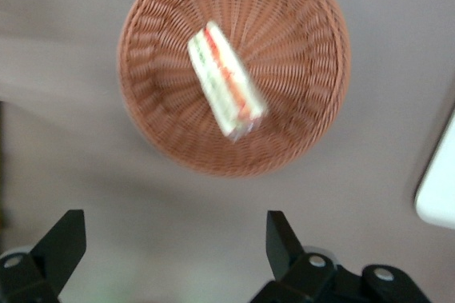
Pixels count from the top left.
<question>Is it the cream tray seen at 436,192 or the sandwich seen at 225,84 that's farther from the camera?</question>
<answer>The cream tray</answer>
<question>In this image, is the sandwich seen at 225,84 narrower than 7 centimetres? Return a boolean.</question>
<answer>True</answer>
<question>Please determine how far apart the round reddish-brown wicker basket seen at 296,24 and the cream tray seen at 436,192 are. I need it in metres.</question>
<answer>0.33 metres</answer>
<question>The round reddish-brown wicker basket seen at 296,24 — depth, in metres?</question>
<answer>0.41 metres</answer>
